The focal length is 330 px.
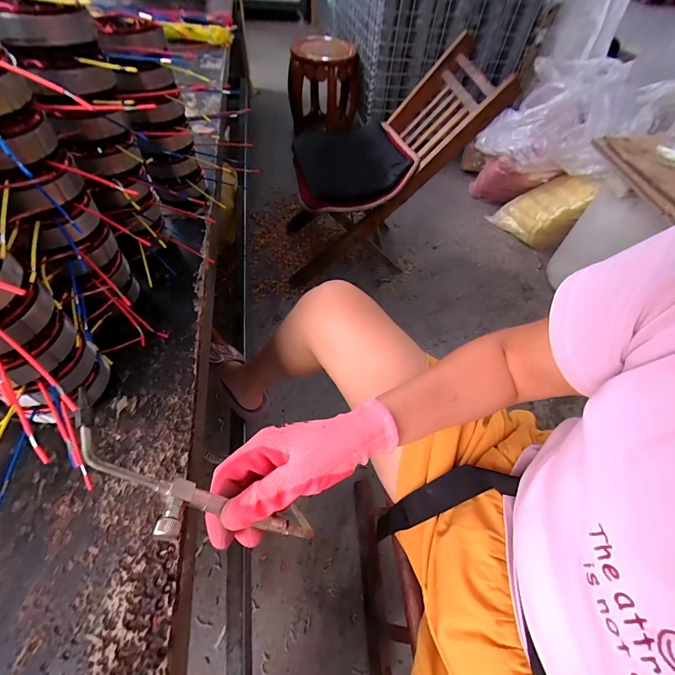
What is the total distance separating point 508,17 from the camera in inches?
45.27

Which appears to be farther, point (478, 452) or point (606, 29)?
point (606, 29)

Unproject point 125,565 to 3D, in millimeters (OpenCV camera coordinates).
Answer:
(-185, 199, 290)

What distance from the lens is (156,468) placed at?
0.33 metres

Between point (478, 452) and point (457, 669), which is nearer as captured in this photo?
point (457, 669)

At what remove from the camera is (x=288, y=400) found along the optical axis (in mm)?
955

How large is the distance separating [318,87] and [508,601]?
197.4 centimetres

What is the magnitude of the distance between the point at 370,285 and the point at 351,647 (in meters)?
0.98

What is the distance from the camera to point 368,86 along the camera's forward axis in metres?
1.42

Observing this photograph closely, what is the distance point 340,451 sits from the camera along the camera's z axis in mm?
254

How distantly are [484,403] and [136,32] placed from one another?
592 millimetres

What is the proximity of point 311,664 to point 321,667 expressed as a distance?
20 mm

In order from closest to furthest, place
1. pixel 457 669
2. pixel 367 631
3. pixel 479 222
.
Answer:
pixel 457 669
pixel 367 631
pixel 479 222

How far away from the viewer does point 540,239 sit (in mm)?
1291

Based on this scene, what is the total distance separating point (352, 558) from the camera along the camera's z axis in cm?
76.2

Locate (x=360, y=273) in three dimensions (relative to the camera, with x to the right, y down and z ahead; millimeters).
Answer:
(85, -241, 1247)

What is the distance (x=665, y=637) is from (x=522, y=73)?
172.2 cm

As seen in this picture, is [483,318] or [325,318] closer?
[325,318]

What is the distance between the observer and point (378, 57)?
4.253 ft

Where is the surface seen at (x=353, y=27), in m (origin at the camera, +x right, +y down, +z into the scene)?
(0.072, -1.403, 1.500)

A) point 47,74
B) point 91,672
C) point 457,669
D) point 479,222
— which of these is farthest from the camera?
point 479,222

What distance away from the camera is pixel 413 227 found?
1388mm

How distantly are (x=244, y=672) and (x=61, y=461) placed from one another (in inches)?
19.53
